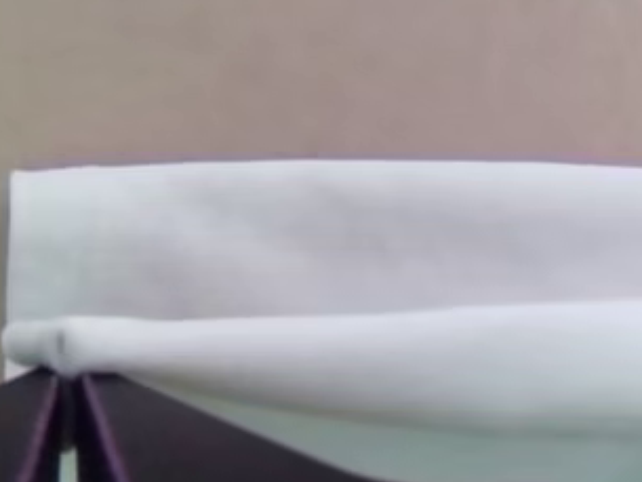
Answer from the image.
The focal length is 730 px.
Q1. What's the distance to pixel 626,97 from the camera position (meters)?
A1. 0.281

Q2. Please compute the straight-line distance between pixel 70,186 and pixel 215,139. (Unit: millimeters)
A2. 50

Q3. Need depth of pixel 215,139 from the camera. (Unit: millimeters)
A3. 226

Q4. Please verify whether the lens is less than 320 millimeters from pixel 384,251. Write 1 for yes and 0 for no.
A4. 1

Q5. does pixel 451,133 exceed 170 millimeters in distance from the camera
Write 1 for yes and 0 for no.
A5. 1

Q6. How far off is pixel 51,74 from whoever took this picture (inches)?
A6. 8.3

